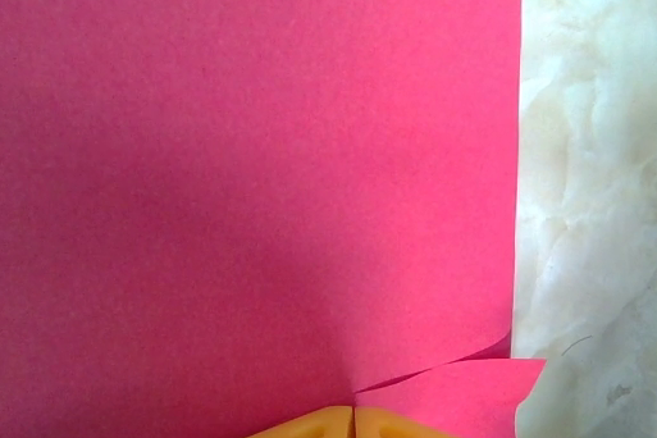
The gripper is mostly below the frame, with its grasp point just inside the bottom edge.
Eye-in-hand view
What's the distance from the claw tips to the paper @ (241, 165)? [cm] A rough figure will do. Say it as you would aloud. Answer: Five centimetres
